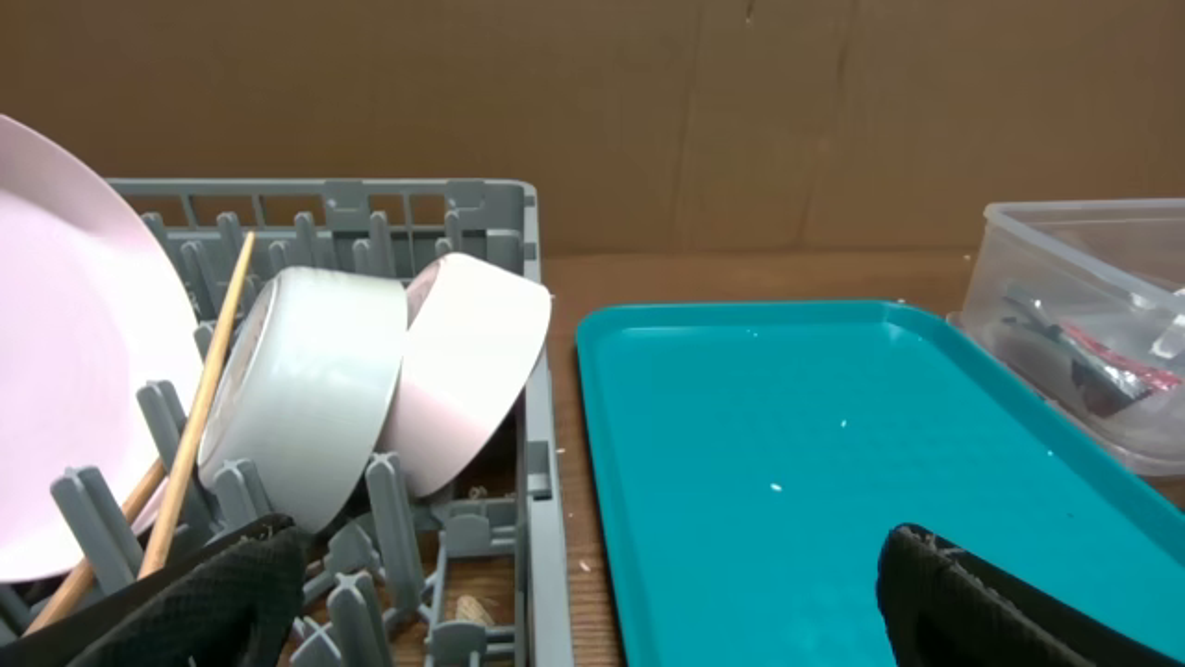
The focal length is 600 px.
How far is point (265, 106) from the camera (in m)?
0.522
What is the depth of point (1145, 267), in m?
0.518
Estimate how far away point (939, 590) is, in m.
0.080
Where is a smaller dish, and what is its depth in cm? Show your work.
Location: (306, 388)
Opposite edges: (267, 492), (351, 274)
Apparent span = sqrt((351 - 267)^2 + (492 - 274)^2) = 234 px
True span ≈ 9.2 cm
Depth = focal length * true span / apparent span = 600 * 9.2 / 234 = 23.6 cm
